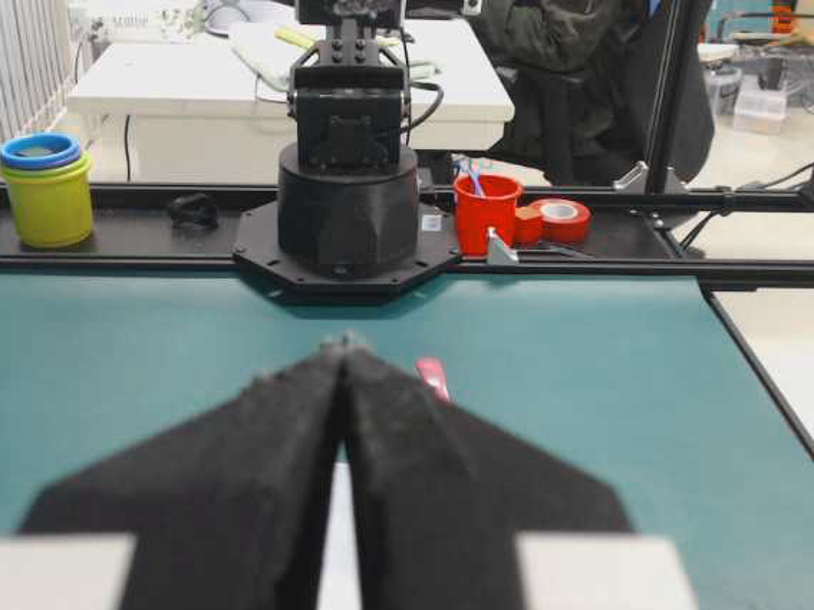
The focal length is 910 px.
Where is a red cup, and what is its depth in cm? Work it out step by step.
Location: (487, 211)
Edge pixels: (457, 216), (514, 216)
Size in the image = 514 - 457 = 57 px
Real size ~ 5.1 cm
Distance = focal length * real size / size in the image = 910 * 5.1 / 57 = 81.4 cm
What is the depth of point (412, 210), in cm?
74.6
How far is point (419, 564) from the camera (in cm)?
6.2
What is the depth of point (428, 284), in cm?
76.7
